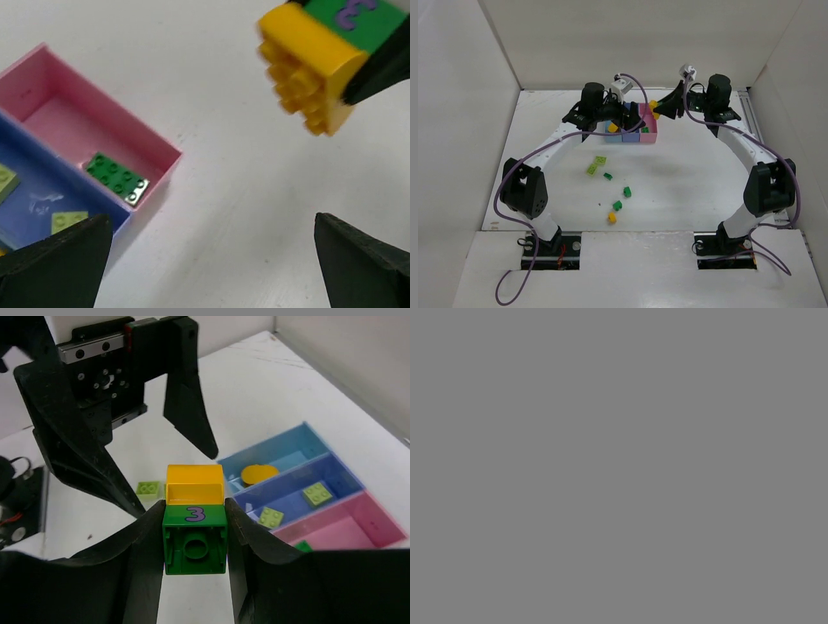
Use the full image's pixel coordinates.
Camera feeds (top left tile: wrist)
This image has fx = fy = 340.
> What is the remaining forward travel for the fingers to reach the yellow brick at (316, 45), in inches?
0.7 in
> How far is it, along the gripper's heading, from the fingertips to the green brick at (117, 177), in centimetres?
14.7 cm
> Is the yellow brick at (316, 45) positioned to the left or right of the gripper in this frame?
right
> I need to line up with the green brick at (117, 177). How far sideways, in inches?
4.1 in to the left
